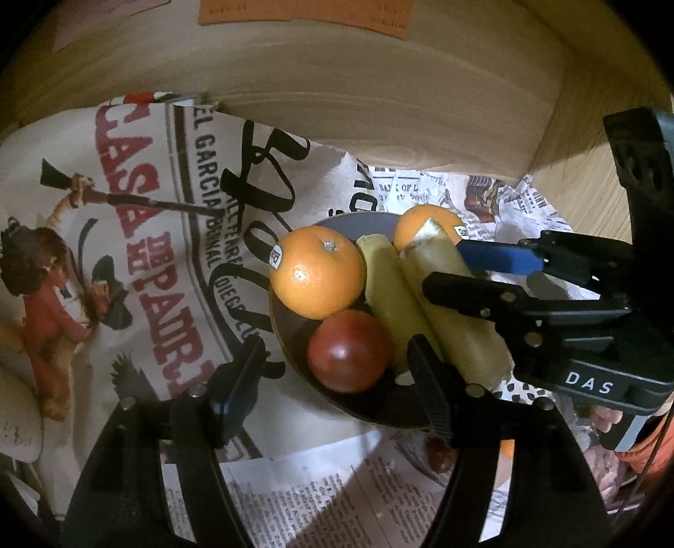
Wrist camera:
For the red apple, the width is 4.3 cm.
Of the dark plate and the red apple, the one in front from the camera's view is the red apple.
